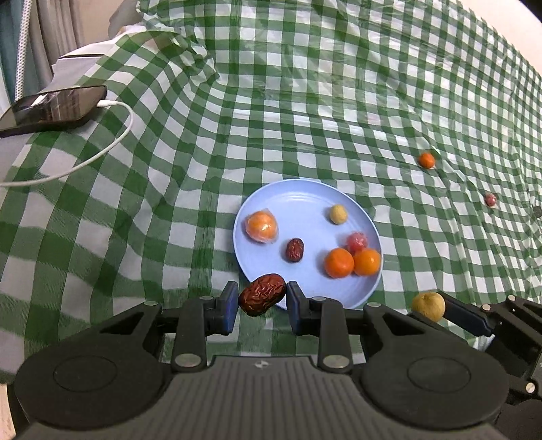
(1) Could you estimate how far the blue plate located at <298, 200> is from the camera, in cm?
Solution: 35.6 cm.
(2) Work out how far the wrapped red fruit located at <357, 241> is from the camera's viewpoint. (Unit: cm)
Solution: 31.2 cm.
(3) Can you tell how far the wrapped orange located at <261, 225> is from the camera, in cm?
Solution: 29.4 cm.
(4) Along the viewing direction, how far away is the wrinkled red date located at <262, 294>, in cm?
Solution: 13.9 cm.
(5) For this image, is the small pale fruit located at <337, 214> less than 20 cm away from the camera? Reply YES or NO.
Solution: NO.
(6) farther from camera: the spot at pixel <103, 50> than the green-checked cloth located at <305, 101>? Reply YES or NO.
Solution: NO.
